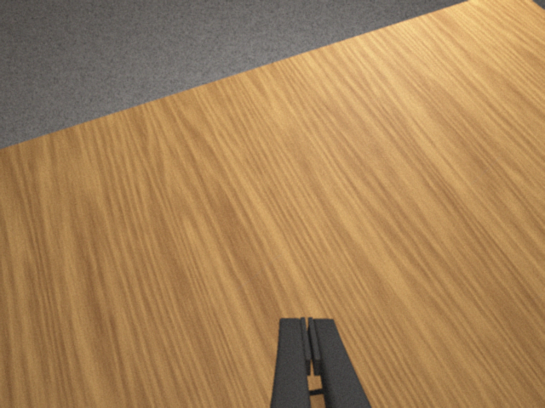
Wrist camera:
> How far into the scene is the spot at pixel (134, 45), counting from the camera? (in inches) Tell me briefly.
The range from the camera to the spot at pixel (134, 45) is 71.6 in.
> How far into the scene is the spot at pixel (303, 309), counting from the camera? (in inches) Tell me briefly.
The range from the camera to the spot at pixel (303, 309) is 15.2 in.
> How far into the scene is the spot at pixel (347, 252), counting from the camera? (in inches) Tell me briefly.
The range from the camera to the spot at pixel (347, 252) is 16.4 in.
